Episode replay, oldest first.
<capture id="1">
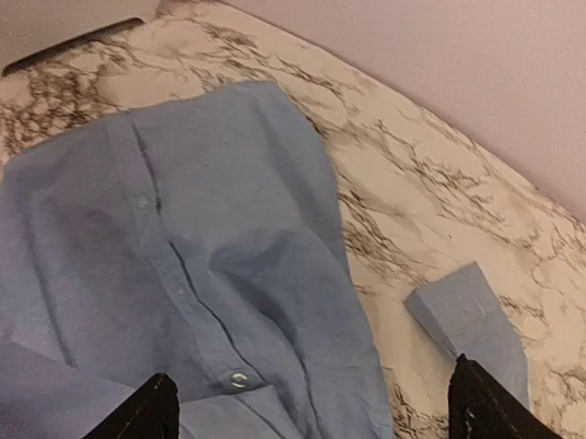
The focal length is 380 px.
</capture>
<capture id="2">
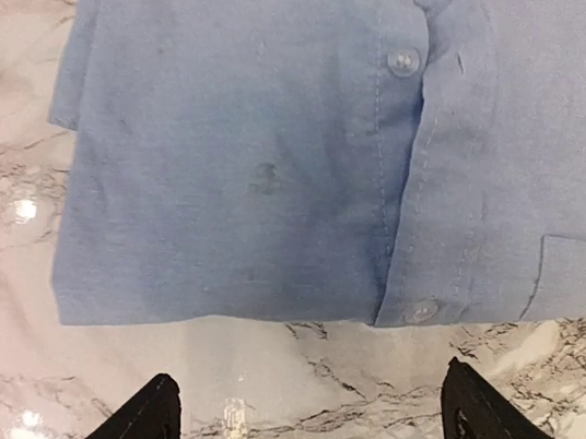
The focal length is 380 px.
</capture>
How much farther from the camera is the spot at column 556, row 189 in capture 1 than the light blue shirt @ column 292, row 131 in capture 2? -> 31.1cm
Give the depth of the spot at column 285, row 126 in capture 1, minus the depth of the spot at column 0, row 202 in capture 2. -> 23.8cm
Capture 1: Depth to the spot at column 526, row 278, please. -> Around 36.8cm
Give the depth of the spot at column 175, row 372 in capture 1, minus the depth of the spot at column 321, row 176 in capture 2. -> 15.3cm
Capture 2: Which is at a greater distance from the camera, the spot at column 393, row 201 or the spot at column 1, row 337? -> The spot at column 1, row 337
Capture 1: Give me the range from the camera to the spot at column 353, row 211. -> Around 38.1cm
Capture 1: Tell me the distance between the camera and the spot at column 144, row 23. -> Around 50.0cm
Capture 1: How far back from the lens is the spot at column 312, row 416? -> Around 26.7cm
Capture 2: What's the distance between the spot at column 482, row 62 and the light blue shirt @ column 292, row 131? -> Around 7.2cm
